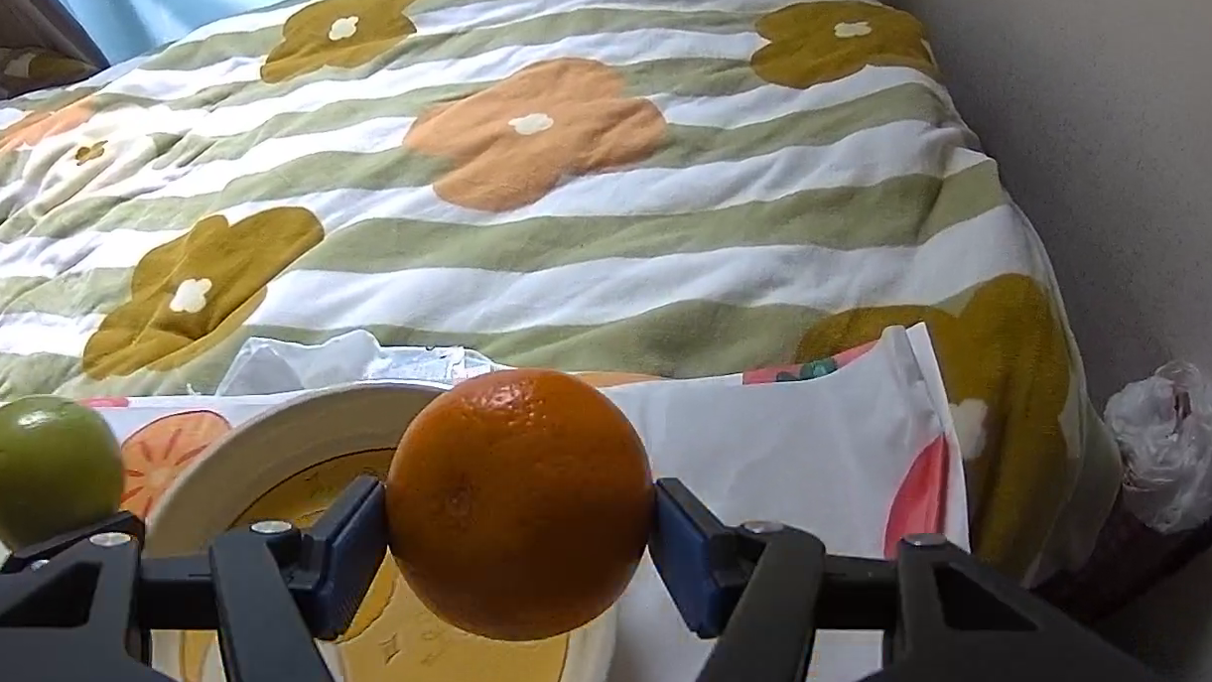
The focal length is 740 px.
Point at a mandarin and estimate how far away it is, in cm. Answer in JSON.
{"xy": [521, 479], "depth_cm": 11.7}
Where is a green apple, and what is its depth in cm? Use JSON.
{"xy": [42, 467], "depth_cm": 17.6}
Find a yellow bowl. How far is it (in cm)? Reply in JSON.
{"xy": [284, 462], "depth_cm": 31.5}
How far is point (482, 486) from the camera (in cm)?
11.8
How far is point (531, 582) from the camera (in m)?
0.12
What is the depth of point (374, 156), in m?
0.83
